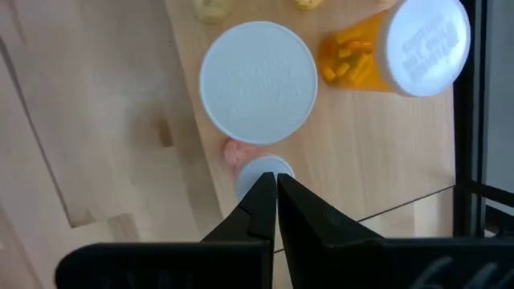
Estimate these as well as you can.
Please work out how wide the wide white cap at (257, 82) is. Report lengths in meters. 0.044 m.
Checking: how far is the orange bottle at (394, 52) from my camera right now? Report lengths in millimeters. 105 mm.
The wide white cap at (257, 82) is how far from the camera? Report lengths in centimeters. 9.2 cm.
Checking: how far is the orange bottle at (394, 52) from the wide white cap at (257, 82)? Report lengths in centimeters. 6.0 cm.
